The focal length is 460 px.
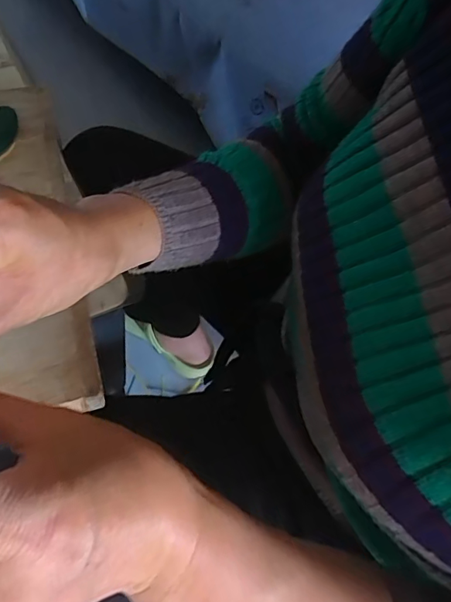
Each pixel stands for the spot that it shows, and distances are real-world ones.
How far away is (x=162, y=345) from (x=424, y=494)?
24.92 inches

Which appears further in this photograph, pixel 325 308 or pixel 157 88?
pixel 157 88

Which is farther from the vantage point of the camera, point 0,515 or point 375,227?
point 375,227

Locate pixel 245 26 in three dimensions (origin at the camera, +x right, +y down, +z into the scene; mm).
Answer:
(37, -489, 751)

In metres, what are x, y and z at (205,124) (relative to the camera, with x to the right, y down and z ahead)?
(-0.043, -0.395, 0.963)

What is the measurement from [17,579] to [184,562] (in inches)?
2.82

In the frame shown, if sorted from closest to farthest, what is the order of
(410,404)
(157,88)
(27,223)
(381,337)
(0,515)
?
(0,515) → (27,223) → (410,404) → (381,337) → (157,88)

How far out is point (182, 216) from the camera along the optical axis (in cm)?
27.0

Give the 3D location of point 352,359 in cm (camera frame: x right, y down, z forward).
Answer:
(5.6, 2.4, 23.0)

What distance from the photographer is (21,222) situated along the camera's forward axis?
0.584 ft

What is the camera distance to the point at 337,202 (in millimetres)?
255

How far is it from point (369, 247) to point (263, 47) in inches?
26.18

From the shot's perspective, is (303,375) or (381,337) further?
(303,375)

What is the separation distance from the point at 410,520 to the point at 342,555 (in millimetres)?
66

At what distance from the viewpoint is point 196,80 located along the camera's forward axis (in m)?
0.93

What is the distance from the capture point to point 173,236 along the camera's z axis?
26.7 centimetres

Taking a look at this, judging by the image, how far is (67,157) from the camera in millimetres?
502

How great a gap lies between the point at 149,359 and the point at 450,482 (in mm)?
705

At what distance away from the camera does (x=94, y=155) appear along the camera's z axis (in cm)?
50.6

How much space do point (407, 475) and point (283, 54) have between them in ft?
2.42

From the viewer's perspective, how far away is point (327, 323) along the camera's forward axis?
24.9cm

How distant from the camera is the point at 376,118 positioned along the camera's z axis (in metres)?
0.24

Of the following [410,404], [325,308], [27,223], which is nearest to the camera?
[27,223]
